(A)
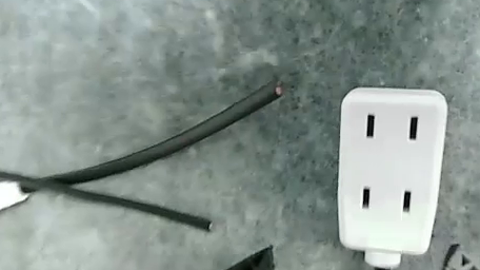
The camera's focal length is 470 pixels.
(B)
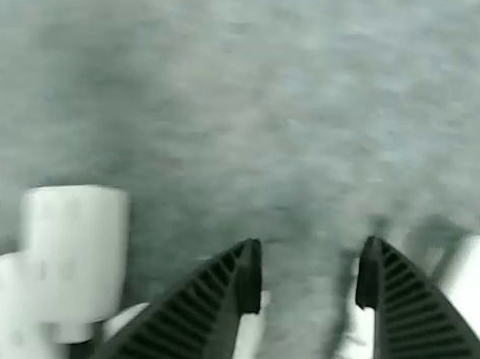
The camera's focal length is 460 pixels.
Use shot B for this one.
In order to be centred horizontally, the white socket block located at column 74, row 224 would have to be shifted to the right.
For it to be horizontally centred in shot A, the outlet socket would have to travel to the left.
